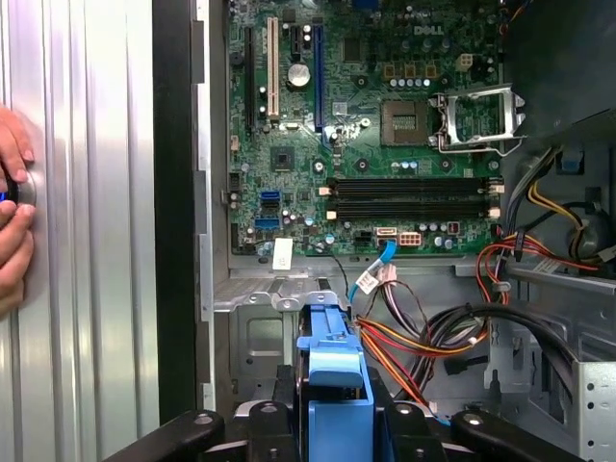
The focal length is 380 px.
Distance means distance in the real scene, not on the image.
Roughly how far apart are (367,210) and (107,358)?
285 mm

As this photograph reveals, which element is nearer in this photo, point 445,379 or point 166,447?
point 166,447

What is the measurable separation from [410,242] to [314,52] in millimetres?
189

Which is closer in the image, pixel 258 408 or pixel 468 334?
pixel 258 408

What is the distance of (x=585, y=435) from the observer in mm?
199

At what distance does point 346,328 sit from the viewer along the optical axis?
0.514ft

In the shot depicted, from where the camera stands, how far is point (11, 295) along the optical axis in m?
0.343

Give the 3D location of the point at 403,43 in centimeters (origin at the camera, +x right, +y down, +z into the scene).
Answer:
(8.5, -17.0, 33.4)

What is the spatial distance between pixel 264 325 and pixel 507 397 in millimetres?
229

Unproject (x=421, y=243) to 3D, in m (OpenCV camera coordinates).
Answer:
(0.101, 0.006, 0.342)

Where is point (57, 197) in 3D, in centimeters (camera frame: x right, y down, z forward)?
(-24.1, -3.7, 36.2)

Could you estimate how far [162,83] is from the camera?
0.186 metres

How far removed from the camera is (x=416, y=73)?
1.118 ft

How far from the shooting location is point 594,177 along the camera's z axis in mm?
351

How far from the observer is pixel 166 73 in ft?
0.609

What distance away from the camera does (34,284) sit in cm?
36.3

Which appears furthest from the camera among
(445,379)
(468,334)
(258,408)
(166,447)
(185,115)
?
(445,379)

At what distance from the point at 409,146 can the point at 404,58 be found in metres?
0.080

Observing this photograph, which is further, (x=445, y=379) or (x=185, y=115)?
(x=445, y=379)

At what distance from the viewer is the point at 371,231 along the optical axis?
13.44 inches

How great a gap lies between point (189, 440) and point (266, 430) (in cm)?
1.9

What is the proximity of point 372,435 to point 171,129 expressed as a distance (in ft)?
0.522

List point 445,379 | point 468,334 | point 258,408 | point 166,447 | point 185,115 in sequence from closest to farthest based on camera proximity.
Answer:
point 166,447 < point 258,408 < point 185,115 < point 468,334 < point 445,379
